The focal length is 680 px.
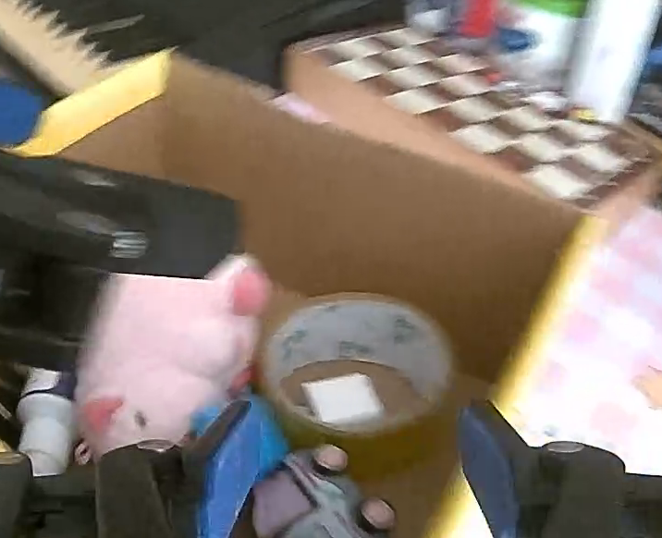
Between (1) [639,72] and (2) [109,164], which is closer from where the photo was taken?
(2) [109,164]

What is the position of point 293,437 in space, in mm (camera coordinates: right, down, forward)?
(-16, 69, 279)

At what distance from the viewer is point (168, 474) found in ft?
0.314

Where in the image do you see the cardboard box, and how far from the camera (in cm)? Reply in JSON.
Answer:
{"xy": [383, 229], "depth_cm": 33.3}

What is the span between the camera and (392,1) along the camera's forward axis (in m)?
0.642

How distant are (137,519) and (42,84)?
56.6 cm

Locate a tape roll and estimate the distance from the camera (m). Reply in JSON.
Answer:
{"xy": [358, 378], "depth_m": 0.314}

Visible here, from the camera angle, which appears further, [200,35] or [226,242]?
[200,35]

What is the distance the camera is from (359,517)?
0.798 ft

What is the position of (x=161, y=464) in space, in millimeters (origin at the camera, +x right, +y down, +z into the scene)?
(-25, 28, 96)

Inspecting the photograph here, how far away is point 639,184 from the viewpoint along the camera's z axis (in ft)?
1.520

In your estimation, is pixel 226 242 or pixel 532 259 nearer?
pixel 226 242

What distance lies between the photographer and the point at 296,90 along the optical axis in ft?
1.865

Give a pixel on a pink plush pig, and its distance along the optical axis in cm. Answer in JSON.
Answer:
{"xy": [165, 367], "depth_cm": 26.7}

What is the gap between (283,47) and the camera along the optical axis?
572 mm

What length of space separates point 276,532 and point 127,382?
8.3cm

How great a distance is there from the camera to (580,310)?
41.2 cm

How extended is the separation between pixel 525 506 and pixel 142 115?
312 millimetres

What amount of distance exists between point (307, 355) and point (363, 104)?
24.7 centimetres

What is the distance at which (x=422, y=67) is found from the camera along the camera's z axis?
55.0 centimetres

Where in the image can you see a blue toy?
(243, 451)
